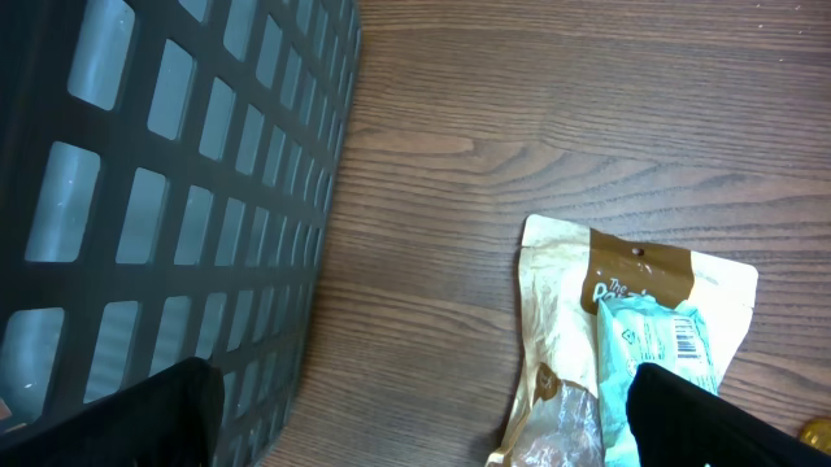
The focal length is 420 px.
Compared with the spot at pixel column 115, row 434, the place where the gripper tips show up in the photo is higher.
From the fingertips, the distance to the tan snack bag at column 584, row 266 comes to 209 mm.
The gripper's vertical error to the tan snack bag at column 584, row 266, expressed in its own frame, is 66 mm down.
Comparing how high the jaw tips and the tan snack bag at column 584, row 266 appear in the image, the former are lower.
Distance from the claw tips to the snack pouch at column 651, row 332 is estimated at 206 mm.
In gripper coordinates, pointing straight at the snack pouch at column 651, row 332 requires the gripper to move down.
